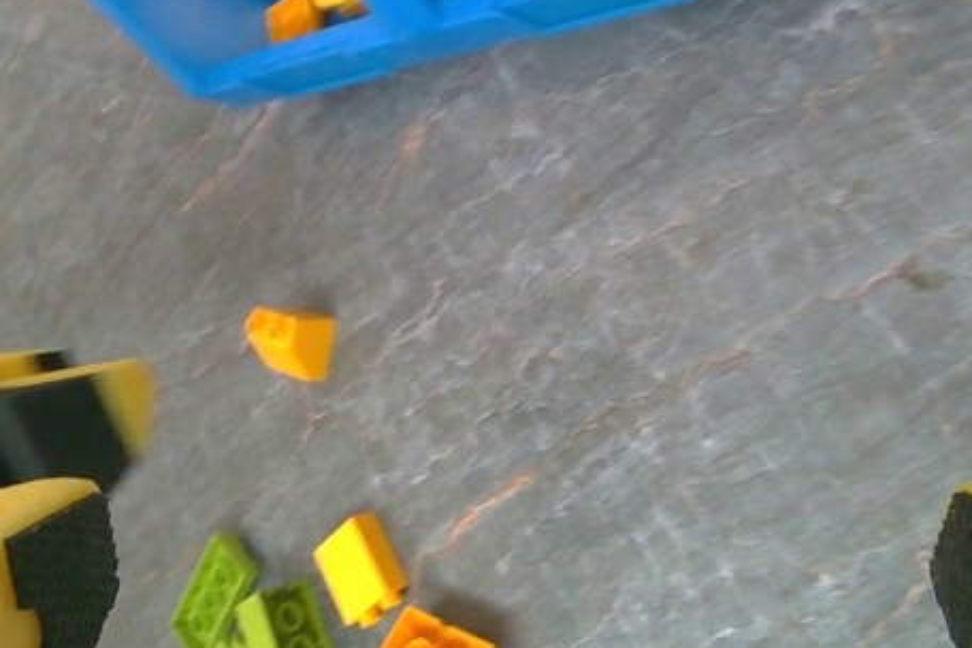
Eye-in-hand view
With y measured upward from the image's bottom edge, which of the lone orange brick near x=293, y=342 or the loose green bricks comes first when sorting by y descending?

the lone orange brick

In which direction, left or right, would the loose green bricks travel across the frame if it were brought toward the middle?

right

